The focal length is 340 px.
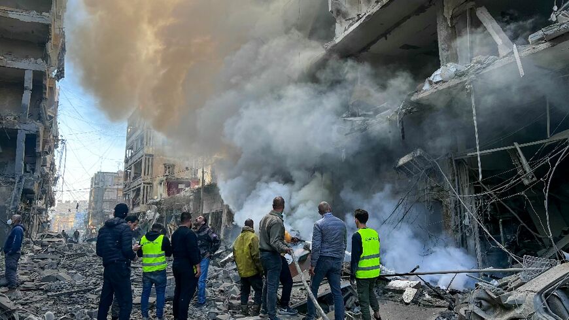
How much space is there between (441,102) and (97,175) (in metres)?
64.5

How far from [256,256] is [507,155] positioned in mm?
7563

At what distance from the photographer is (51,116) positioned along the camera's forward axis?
22469 millimetres

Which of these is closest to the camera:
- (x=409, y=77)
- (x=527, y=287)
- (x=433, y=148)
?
(x=527, y=287)

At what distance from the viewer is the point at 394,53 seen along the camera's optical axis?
40.6ft

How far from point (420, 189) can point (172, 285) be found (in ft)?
22.8

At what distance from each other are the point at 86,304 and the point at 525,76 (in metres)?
9.69

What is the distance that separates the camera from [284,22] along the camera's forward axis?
15.3 m

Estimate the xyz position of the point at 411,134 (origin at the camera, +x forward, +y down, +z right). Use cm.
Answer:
(1016, -76, 381)

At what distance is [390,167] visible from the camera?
11.4m

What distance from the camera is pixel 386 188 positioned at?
37.3ft

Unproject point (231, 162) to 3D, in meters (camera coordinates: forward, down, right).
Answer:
(16.27, 0.13, -2.52)

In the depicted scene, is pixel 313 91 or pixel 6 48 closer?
pixel 313 91

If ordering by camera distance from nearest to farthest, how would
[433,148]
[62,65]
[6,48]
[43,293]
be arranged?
[43,293] < [433,148] < [6,48] < [62,65]

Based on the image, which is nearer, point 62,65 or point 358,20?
point 358,20

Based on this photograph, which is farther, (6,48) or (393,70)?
(6,48)

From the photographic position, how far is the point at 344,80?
1316cm

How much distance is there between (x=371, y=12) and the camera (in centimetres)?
1038

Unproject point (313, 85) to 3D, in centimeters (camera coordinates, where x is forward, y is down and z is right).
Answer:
(1381, -303, 118)

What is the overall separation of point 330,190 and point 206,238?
26.4ft

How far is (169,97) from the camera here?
1659cm

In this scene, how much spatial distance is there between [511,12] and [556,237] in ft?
19.2

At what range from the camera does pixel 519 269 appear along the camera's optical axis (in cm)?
395
